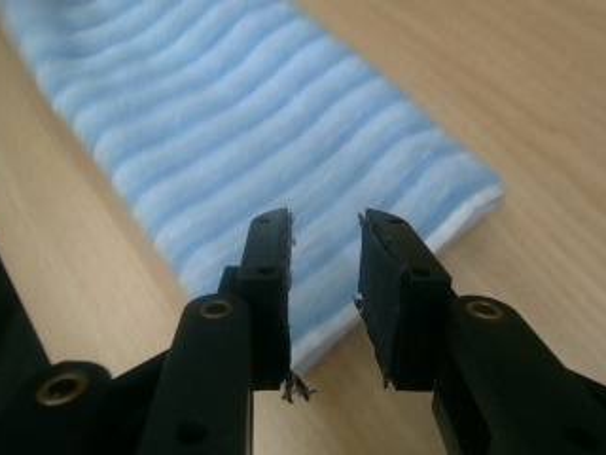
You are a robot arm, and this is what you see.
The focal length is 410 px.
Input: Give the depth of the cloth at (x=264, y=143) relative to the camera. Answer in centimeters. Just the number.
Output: 21.1
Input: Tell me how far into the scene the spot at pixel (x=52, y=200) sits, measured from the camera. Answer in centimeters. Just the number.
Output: 20.4
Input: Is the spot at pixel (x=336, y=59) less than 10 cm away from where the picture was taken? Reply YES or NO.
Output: NO
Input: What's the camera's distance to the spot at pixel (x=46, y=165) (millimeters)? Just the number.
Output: 212
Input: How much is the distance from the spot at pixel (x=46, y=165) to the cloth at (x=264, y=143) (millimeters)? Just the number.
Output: 117
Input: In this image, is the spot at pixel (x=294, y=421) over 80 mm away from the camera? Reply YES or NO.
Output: YES
